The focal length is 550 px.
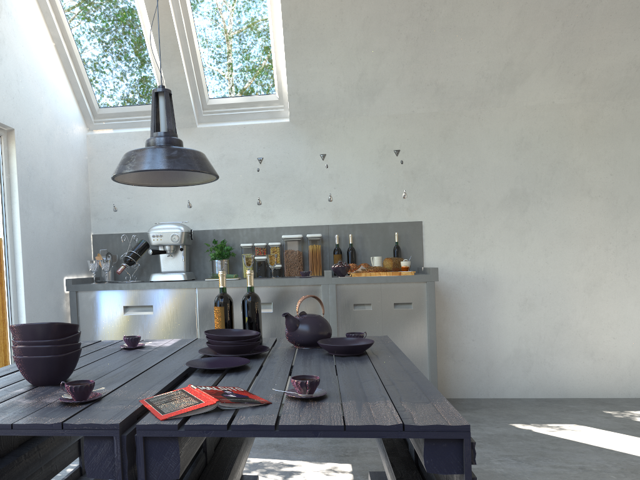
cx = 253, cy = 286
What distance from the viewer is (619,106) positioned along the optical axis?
429 centimetres

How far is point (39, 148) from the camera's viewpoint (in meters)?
4.00

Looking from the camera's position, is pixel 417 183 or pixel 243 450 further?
pixel 417 183

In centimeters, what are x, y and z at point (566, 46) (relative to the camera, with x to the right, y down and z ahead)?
(231, -176, 400)

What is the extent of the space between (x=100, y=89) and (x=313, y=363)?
3640 millimetres

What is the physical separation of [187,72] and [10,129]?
149 centimetres

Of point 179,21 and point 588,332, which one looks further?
point 588,332

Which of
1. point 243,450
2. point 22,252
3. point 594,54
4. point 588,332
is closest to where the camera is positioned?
point 243,450

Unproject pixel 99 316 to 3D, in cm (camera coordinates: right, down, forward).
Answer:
(-121, 24, 432)

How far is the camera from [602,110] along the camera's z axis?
4.31m

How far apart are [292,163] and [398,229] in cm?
104

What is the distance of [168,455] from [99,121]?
4152 mm

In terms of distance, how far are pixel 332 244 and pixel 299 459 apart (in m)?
1.97

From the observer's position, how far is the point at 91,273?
483 centimetres

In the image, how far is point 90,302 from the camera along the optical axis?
14.2 feet

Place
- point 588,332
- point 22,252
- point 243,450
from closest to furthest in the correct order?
point 243,450
point 22,252
point 588,332

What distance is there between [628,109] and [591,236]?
1026mm

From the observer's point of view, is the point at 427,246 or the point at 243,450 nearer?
the point at 243,450

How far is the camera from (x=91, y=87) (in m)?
4.66

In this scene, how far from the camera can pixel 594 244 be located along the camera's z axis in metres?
4.36

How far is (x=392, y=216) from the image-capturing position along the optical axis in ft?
14.9

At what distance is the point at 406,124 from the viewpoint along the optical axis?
14.7ft

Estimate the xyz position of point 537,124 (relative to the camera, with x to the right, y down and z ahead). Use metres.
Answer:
(2.29, -1.30, 4.37)
